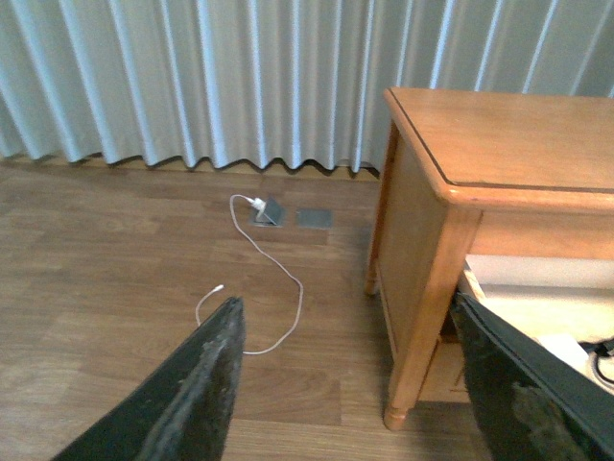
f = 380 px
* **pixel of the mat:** No mat visible
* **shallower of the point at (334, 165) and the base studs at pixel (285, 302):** Not in view
* **the point at (382, 415) z distance from camera:** 0.720 m
